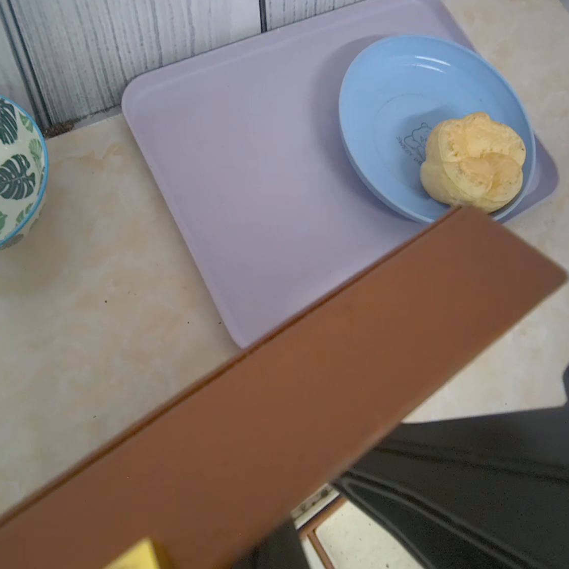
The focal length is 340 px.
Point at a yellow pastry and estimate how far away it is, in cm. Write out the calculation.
Position in the image: (476, 150)
Opposite edges: (425, 150), (521, 169)
Apparent span = √((521 − 425)² + (169 − 150)²) = 98 px
True span ≈ 8.5 cm
Distance from the camera = focal length × true span / apparent span = 340 × 8.5 / 98 = 29.5 cm
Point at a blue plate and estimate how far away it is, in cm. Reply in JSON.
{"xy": [416, 81], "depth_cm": 35.9}
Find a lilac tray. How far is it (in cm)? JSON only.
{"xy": [284, 224], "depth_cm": 30.4}
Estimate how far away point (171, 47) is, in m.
0.309
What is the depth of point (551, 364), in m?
0.307
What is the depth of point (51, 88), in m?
0.279
